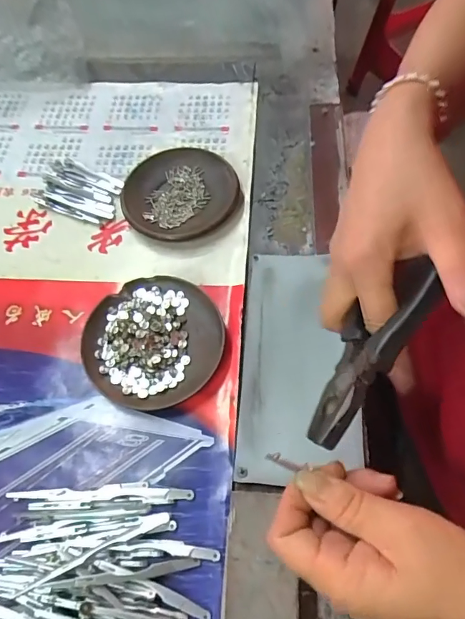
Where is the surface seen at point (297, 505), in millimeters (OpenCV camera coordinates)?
(35, 107, 238)

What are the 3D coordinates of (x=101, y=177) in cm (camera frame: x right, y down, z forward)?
(-14.1, -14.2, 46.7)

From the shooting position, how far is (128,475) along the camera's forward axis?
32.9 cm

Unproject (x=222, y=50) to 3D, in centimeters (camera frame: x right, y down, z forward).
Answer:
(-1.2, -33.2, 55.8)

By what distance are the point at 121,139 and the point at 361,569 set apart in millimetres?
470

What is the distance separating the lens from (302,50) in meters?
0.543

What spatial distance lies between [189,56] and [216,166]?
220mm

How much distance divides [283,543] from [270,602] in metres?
0.070

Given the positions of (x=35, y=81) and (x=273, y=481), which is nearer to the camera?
(x=273, y=481)

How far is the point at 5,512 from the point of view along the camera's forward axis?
12.64 inches

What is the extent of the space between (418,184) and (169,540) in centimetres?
27.9

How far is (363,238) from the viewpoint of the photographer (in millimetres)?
243

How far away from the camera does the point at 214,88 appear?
51.7cm

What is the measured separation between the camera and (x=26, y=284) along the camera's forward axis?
0.412 m

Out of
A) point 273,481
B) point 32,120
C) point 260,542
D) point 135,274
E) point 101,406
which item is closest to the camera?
point 260,542

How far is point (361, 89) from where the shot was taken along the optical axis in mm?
1416

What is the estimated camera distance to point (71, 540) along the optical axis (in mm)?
301

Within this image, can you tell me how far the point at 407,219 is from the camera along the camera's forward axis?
0.773ft

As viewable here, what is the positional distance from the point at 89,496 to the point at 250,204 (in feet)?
0.978

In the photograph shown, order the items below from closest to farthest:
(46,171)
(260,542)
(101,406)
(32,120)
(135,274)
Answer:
(260,542), (101,406), (135,274), (46,171), (32,120)

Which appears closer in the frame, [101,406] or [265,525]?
[265,525]

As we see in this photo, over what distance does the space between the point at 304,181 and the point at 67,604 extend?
1.326 feet
